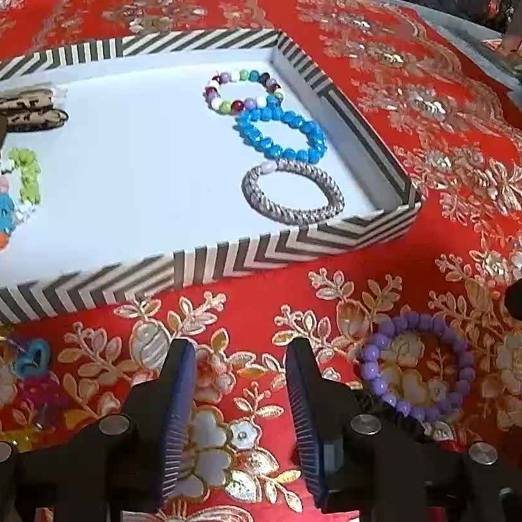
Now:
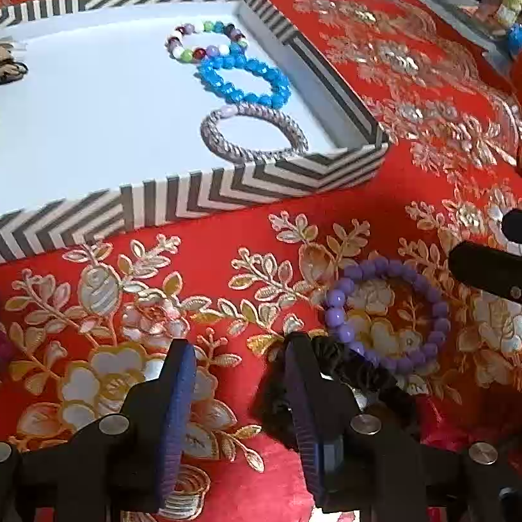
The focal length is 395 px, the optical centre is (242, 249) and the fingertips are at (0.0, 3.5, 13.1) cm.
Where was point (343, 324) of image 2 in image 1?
[377, 377]
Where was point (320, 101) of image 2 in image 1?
[355, 155]
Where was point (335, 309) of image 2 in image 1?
[370, 363]
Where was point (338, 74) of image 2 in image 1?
[371, 128]
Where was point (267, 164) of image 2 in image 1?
[310, 228]
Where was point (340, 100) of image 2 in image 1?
[374, 157]
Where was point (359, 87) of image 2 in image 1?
[390, 138]
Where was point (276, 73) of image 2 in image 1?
[311, 126]
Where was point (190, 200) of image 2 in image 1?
[237, 262]
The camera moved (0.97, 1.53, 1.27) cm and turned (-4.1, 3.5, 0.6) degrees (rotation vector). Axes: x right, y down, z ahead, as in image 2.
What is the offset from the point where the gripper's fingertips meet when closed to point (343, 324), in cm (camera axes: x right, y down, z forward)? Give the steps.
In image 1: (377, 377)
Lens distortion: too large to triangulate
Estimated depth ≈ 17.5 cm
Right of the camera = (x - centre x) * depth / focal length = (343 - 242) * 17.5 / 395 = 4.5 cm
Down from the camera = (y - centre y) * depth / focal length = (324 - 249) * 17.5 / 395 = 3.3 cm
From the fingertips = (right, down, depth) - fingertips = (4.5, 3.3, 17.5) - (0.0, 3.5, 13.1) = (4.5, -0.2, 4.4) cm
Between the fingers? no
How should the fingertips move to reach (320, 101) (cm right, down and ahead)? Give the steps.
In image 1: (355, 155)
Lens distortion: too large to triangulate
Estimated depth ≈ 25.3 cm
Right of the camera ≈ 5.4 cm
Down from the camera ≈ -10.2 cm
From the fingertips = (right, down, depth) - fingertips = (5.4, -10.2, 25.3) - (0.0, 3.5, 13.1) = (5.4, -13.7, 12.2) cm
Between the fingers? no
